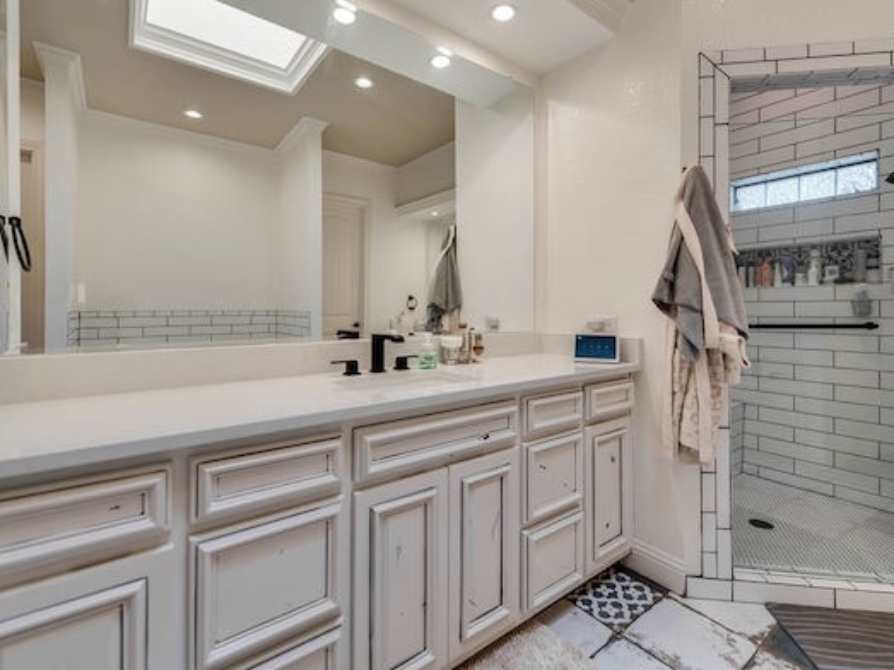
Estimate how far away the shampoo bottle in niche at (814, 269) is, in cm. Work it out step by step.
Edge pixels: (815, 249), (813, 285)
Real size ~ 21.9 cm
Size in pixels = sqrt((815 - 813)**2 + (285 - 249)**2) = 36 px
Focal length ~ 440 px
Depth = focal length * real size / size in pixels = 440 * 21.9 / 36 = 267.7 cm
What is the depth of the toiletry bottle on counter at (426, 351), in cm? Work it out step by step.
Edge pixels: (427, 332), (427, 369)
Real size ~ 14.7 cm
Size in pixels = 369 - 332 = 37 px
Depth = focal length * real size / size in pixels = 440 * 14.7 / 37 = 174.8 cm
